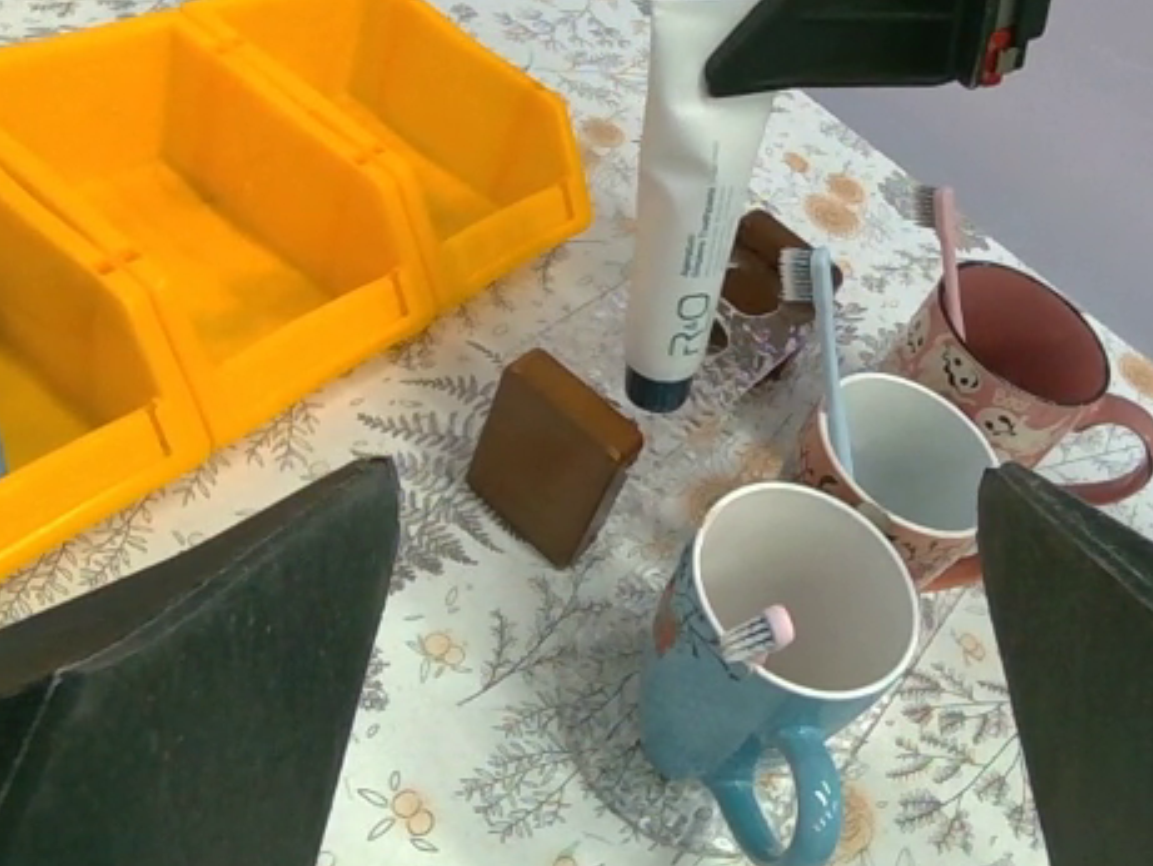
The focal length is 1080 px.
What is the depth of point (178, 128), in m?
0.511
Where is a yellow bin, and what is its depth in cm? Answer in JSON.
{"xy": [408, 88], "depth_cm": 59.2}
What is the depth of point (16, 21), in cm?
56.0
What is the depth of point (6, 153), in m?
0.392
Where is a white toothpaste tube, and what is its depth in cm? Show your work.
Position in the image: (704, 131)
Edge pixels: (636, 197), (743, 207)
Apparent size = sqrt((743 - 636)^2 + (207 - 197)^2) = 107 px
Physical size: about 3.8 cm
Distance = focal length * physical size / apparent size = 1080 * 3.8 / 107 = 38.4 cm
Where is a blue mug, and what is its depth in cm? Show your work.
Position in the image: (784, 546)
Edge pixels: (717, 802), (837, 502)
Apparent size = sqrt((837 - 717)^2 + (802 - 502)^2) = 323 px
Physical size: about 11.2 cm
Distance = focal length * physical size / apparent size = 1080 * 11.2 / 323 = 37.4 cm
